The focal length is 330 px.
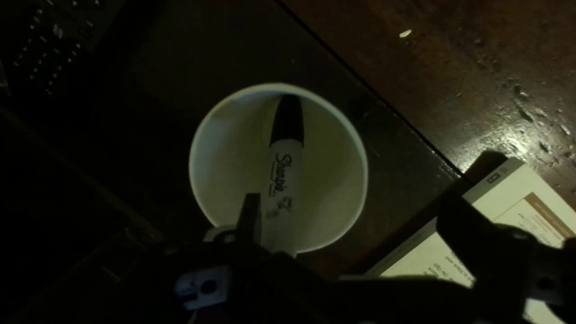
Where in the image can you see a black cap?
(288,123)

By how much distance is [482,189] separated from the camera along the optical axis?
24.3 centimetres

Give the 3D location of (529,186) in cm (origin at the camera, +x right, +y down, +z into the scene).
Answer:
(16.7, 1.5, 23.0)

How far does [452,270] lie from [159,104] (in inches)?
10.59

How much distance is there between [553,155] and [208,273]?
0.884 feet

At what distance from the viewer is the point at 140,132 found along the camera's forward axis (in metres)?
0.28

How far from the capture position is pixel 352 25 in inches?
9.48

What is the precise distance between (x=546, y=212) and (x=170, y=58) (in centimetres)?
30.1

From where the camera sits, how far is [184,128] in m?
0.28

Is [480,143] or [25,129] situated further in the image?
[25,129]

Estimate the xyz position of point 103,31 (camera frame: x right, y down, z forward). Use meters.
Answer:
(-0.135, -0.097, 0.239)

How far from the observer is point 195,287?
0.367ft

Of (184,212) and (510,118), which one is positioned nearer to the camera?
(510,118)

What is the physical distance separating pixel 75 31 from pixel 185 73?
7.9 centimetres

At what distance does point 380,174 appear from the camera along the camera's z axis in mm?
266

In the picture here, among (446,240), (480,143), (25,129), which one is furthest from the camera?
(25,129)

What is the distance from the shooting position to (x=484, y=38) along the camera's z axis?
236 millimetres

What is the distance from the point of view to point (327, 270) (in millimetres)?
297
